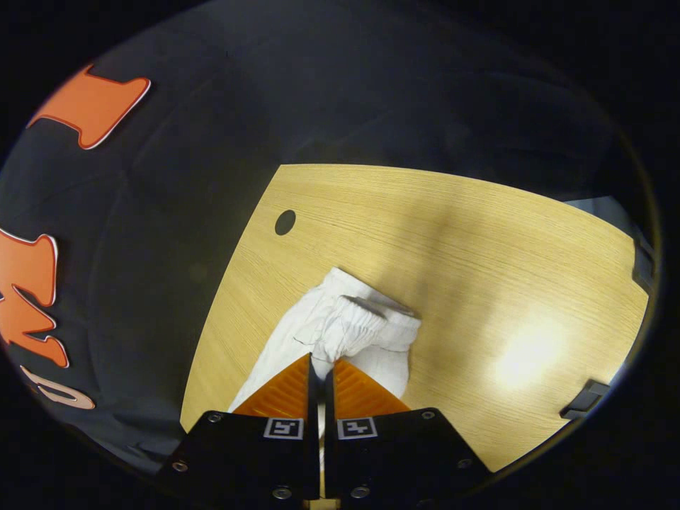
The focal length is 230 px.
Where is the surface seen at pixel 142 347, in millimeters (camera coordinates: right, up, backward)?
(-432, -235, -317)

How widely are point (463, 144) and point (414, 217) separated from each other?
1.629 ft

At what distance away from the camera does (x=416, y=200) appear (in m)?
0.282

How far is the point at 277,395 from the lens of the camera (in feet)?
0.281

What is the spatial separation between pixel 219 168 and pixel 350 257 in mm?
322

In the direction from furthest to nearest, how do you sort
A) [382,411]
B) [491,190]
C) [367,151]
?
[367,151]
[491,190]
[382,411]

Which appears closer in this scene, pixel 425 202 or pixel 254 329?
pixel 425 202

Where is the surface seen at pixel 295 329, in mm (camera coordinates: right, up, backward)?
(-61, -118, -294)

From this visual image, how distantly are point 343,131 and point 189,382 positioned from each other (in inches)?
35.26

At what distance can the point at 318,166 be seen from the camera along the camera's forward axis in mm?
439

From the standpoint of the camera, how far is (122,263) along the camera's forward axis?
25.4 centimetres

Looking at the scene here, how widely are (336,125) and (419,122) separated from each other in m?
0.231

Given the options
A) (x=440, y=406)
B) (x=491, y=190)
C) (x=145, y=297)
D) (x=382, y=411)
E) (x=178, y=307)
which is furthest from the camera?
(x=178, y=307)

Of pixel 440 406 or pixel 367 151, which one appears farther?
pixel 367 151

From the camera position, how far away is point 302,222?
387 mm

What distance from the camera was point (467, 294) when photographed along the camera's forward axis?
8.08 inches

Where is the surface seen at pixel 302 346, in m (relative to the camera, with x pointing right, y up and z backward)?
(-0.049, -0.140, -0.279)

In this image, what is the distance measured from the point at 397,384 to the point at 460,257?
164 millimetres

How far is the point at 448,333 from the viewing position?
0.201 meters

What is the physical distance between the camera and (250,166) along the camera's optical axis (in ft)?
1.437

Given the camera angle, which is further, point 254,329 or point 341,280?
point 254,329

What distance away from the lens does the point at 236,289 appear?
1.394 ft

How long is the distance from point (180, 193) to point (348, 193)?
0.982 ft
